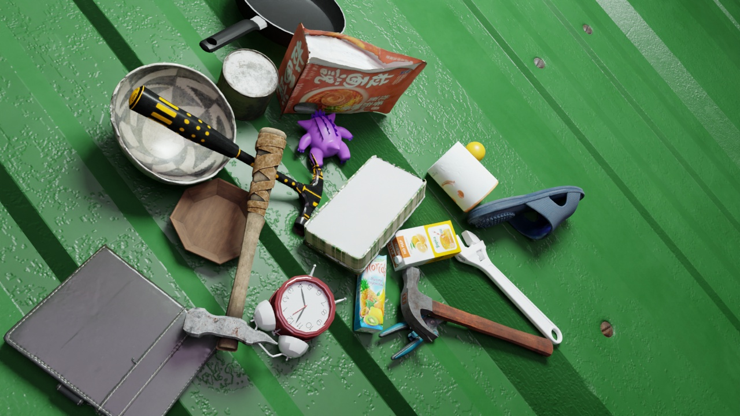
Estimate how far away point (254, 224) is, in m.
0.712
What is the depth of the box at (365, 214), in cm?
86.2
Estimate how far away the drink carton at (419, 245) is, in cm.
90.4
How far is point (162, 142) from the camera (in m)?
0.737
